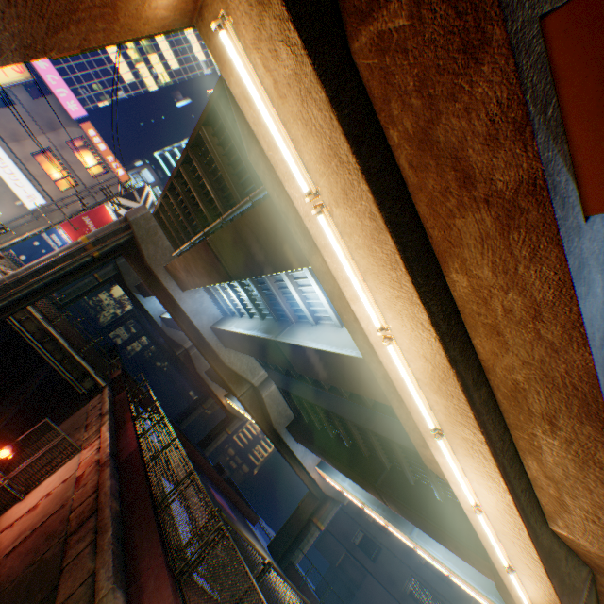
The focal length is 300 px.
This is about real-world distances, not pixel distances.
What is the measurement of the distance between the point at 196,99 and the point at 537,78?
7476 cm

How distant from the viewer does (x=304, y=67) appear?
328 cm

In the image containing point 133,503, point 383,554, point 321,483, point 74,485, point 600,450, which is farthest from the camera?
point 383,554

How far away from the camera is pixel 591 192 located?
3.39 metres

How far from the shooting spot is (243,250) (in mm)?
10750

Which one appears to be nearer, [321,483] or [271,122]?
[271,122]

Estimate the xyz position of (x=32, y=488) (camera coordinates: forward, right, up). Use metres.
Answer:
(12.73, -11.36, -7.86)

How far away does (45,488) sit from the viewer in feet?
40.3

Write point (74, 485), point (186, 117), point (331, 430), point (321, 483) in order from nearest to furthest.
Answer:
point (74, 485) < point (331, 430) < point (321, 483) < point (186, 117)

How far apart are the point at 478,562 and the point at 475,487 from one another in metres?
11.0

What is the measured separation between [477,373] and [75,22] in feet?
22.0

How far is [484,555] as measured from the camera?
41.8 ft

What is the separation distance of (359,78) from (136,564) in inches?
392

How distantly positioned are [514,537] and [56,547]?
11.7 meters

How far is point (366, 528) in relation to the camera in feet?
120

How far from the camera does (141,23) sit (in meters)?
3.45

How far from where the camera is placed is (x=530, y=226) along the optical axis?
3252mm

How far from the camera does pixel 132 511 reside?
27.3 ft

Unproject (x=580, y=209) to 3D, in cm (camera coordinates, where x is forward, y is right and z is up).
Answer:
(347, 320, 107)

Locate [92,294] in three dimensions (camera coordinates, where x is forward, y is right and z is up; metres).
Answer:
(73.44, -50.83, 1.72)

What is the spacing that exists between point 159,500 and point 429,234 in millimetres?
9447

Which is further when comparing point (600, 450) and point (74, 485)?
point (74, 485)

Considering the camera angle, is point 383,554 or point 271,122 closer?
point 271,122
